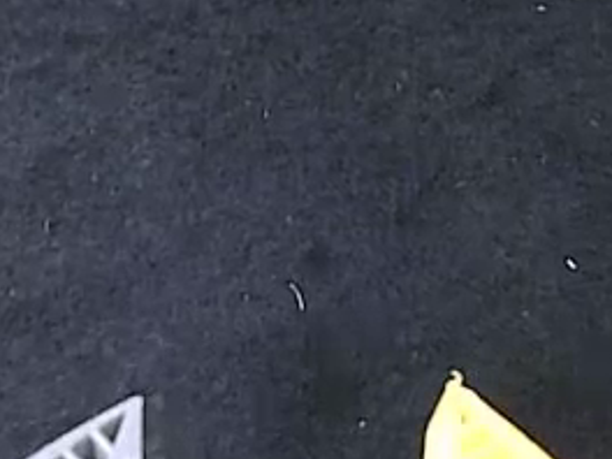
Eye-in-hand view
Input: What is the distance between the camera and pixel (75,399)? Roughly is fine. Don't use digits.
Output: One hundred sixty-four millimetres.
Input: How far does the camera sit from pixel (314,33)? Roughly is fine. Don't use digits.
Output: One hundred eighty-five millimetres.
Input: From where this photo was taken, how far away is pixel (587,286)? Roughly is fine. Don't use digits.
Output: One hundred seventy millimetres.
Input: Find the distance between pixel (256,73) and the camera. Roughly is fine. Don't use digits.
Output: One hundred eighty-three millimetres.
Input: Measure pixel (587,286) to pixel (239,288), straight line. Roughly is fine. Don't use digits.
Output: Fifty-five millimetres.
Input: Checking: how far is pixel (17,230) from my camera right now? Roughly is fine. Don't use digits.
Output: One hundred seventy-four millimetres.
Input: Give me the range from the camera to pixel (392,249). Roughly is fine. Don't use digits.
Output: One hundred seventy-two millimetres.
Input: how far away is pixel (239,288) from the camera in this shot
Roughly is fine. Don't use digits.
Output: One hundred seventy millimetres.
